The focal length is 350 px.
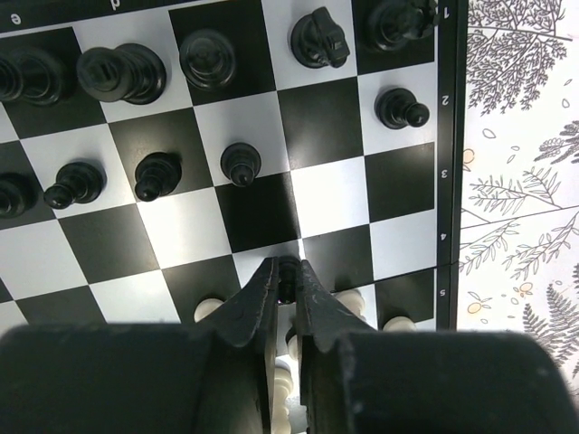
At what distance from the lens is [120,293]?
156 mm

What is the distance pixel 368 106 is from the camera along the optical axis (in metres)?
0.140

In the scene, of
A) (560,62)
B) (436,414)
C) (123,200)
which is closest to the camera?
(436,414)

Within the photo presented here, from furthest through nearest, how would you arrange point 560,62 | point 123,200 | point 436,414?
point 560,62 → point 123,200 → point 436,414

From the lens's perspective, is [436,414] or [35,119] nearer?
[436,414]

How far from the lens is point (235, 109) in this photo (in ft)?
0.436

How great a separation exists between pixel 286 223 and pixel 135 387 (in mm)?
124

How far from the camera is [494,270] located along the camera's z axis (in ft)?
0.669

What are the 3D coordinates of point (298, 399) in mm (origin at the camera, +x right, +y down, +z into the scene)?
(4, 101, 198)

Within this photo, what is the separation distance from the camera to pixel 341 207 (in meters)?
0.155

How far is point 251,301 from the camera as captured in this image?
9.6 cm

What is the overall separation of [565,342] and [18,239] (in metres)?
0.172

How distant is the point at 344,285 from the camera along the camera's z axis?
0.563 feet

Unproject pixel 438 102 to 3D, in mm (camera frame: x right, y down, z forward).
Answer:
(60, -48, 143)

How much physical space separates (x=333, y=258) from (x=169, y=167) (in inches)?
3.22

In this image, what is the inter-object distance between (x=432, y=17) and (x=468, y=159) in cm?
8.8

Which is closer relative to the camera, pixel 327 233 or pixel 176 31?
pixel 176 31

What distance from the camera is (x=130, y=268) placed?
151 millimetres

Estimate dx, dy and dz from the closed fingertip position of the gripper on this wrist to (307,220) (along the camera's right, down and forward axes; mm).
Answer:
(9, -19, 6)

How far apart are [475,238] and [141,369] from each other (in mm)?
198

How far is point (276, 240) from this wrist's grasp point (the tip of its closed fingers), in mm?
13

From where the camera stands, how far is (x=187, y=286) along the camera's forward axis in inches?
6.26

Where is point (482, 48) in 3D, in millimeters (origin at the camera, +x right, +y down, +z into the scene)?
(85, -76, 154)

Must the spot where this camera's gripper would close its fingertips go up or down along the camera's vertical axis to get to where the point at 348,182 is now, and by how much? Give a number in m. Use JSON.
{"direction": "up", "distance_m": 0.036}

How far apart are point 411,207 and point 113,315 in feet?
0.473

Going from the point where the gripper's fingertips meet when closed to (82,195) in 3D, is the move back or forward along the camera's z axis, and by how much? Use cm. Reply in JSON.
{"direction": "back", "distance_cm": 2.1}

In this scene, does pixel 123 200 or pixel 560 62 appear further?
pixel 560 62
